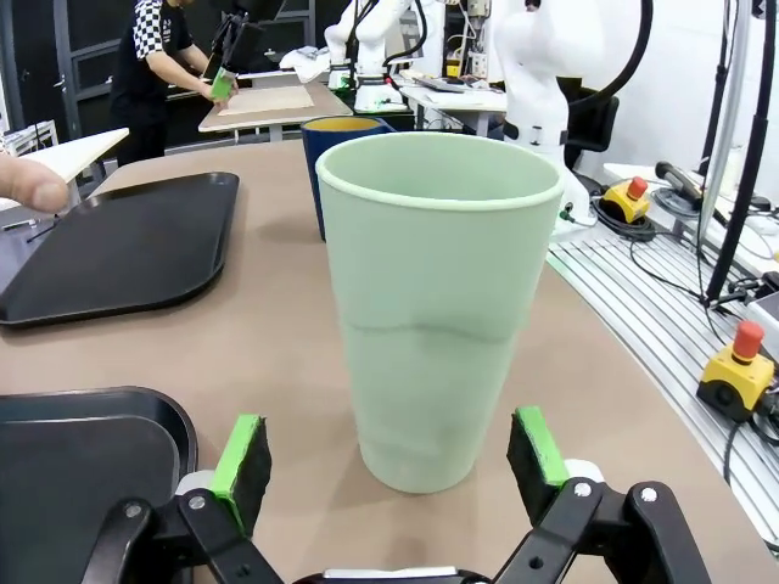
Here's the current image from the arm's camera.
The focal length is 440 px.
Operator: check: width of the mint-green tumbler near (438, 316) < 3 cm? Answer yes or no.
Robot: no
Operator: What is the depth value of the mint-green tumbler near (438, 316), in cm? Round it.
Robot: Maybe 14 cm.
